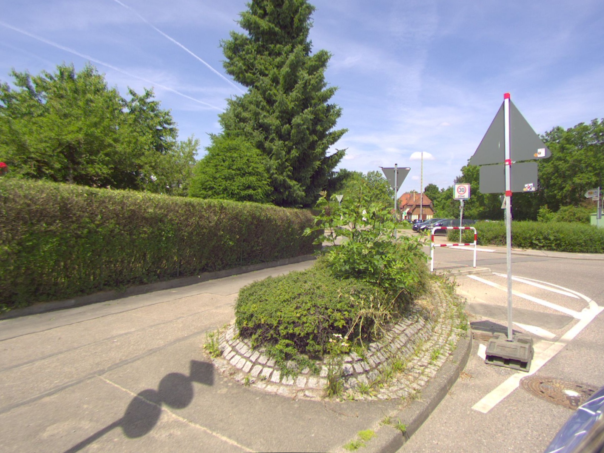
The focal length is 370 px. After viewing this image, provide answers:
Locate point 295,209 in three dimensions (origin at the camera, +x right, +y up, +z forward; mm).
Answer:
(-196, 498, 11127)

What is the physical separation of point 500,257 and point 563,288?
24.3ft

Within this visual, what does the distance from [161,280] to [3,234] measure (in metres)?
2.67

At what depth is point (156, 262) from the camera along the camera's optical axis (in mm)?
6802

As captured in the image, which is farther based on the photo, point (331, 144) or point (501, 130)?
point (331, 144)

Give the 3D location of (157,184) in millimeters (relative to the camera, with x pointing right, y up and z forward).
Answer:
(-6875, 1933, 17508)

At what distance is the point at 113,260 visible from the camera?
5.93 meters

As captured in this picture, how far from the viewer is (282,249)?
10832mm

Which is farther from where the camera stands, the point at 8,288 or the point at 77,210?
the point at 77,210

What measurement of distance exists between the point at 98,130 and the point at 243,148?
671 centimetres

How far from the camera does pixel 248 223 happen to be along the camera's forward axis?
9.00 meters

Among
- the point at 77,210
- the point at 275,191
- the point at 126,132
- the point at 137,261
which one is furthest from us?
the point at 126,132

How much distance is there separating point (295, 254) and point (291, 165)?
273 cm

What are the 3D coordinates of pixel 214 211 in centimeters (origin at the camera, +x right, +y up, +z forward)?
(-190, 32, 803)

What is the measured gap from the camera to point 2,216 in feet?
15.1

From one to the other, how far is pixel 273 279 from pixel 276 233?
2373 mm

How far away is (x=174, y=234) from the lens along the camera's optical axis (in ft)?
22.6

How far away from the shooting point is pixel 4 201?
4.54m

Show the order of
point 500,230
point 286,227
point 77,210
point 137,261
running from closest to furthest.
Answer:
point 77,210
point 137,261
point 286,227
point 500,230

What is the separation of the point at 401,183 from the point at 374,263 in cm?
743

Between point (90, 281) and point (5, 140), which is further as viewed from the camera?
point (5, 140)

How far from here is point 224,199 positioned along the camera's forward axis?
968 centimetres

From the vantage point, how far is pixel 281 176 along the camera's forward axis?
1101cm
